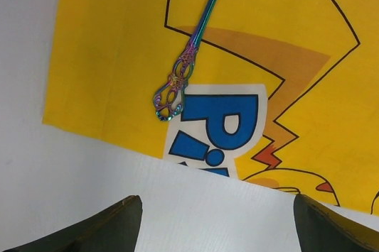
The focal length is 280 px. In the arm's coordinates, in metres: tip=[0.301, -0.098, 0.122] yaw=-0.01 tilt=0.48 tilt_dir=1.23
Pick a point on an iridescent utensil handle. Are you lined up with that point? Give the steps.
Iridescent utensil handle: pixel (175, 87)
Spot straight below the gripper: (197, 140)
Error right in the picture ~ -0.016 m
Error up in the picture ~ 0.046 m
Picture right, in the arm's axes = (cos(yaw), sin(yaw)) = (cos(-0.01), sin(-0.01)) = (1.000, -0.010)
Picture up, in the arm's axes = (-sin(yaw), cos(yaw)) = (0.010, 1.000)
Move = error right * picture right + error up * picture up = -0.016 * (1.000, -0.010) + 0.046 * (0.010, 1.000) = (-0.016, 0.046) m
Target = tip + move = (0.301, -0.098) + (-0.016, 0.046) = (0.285, -0.052) m
Length of the move = sqrt((-0.016)**2 + 0.046**2) = 0.049 m
Lined up (within 0.02 m)? 0.049 >= 0.02, so no
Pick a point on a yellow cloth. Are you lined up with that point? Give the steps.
Yellow cloth: pixel (353, 80)
Spot straight below the gripper: (197, 140)
Error right in the picture ~ 0.137 m
Error up in the picture ~ 0.047 m
Picture right, in the arm's axes = (cos(yaw), sin(yaw)) = (cos(-0.01), sin(-0.01)) = (1.000, -0.010)
Picture up, in the arm's axes = (-sin(yaw), cos(yaw)) = (0.010, 1.000)
Move = error right * picture right + error up * picture up = 0.137 * (1.000, -0.010) + 0.047 * (0.010, 1.000) = (0.137, 0.046) m
Target = tip + move = (0.301, -0.098) + (0.137, 0.046) = (0.438, -0.052) m
Length of the move = sqrt(0.137**2 + 0.046**2) = 0.145 m
Lined up (within 0.02 m)? 0.145 >= 0.02, so no
